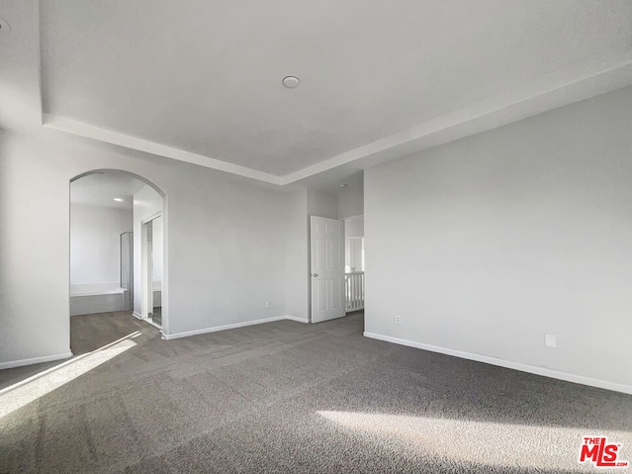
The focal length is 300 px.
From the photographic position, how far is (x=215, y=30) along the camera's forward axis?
212cm

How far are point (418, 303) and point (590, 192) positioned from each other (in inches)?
84.9

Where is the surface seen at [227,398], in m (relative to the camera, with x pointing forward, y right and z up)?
(2.56, -0.76, -1.39)

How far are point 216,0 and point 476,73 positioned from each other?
2200mm

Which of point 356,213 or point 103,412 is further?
point 356,213

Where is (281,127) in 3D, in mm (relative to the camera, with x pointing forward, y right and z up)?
(3646, -425, 1351)

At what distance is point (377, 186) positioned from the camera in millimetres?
4544

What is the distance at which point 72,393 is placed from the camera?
267 centimetres

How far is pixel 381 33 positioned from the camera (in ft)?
7.17

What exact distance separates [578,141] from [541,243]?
105 cm

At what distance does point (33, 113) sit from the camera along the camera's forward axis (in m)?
3.01

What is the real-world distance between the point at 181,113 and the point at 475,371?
13.8ft

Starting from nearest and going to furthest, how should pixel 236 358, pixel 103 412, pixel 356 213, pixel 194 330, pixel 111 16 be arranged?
pixel 111 16 → pixel 103 412 → pixel 236 358 → pixel 194 330 → pixel 356 213

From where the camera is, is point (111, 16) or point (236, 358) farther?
point (236, 358)

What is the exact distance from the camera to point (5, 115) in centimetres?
304

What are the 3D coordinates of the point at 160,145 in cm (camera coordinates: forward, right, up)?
(409, -215, 126)

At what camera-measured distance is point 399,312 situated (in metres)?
4.21

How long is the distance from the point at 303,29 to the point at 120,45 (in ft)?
4.56

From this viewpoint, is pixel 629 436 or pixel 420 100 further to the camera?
pixel 420 100

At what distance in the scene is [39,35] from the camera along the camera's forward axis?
2.03 metres

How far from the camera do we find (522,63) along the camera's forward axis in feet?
8.26

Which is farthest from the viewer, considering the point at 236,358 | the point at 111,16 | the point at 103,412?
the point at 236,358

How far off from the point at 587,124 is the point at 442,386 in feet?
9.40
